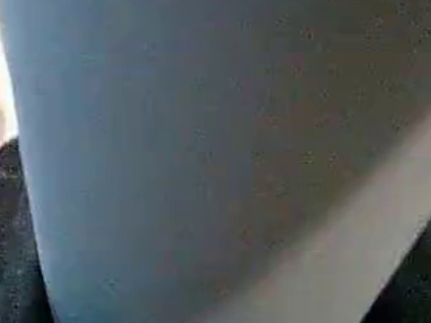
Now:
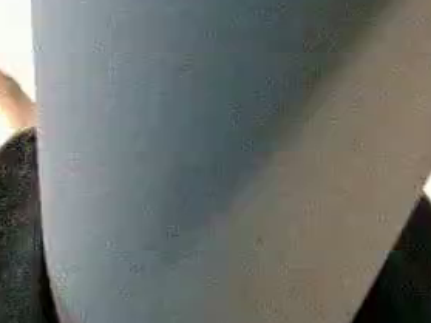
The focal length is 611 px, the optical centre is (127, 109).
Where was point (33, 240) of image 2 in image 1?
on the gripper
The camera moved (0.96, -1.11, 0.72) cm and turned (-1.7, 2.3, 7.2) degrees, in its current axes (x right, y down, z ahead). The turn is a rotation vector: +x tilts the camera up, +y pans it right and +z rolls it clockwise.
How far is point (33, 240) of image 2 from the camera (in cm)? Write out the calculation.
In image 1: it moves with the camera, so can't triangulate
Depth ≈ 7.7 cm
